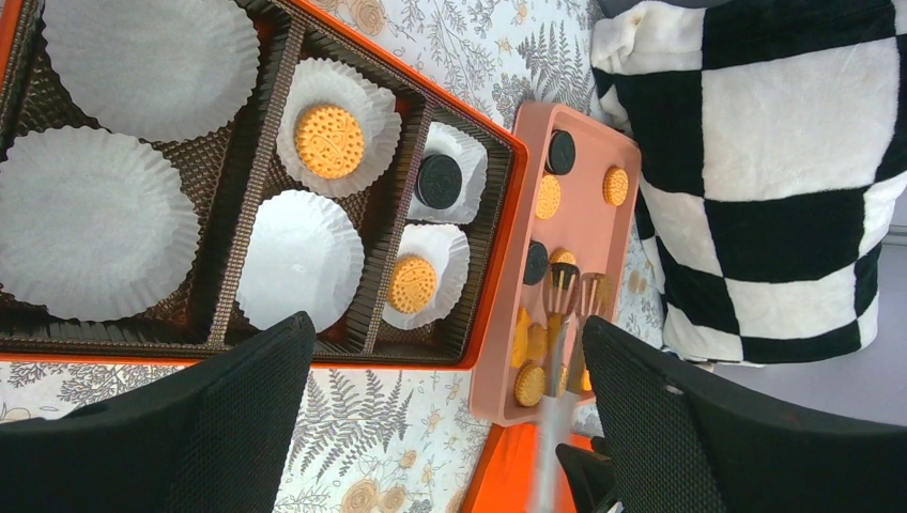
Estimate the left/right move needed to align the gripper with the black disc near column 537, row 255. Use cm. A rough figure will do. Use signs: + is right.
=> +9
How much approach distance remains between the fingertips and the black disc near column 537, row 255 (cm)? A rough figure will do.
=> 23
Work out how far the gripper fingertips are from the black cookie near column 439, row 182. Use cm. A rough figure will do.
=> 25
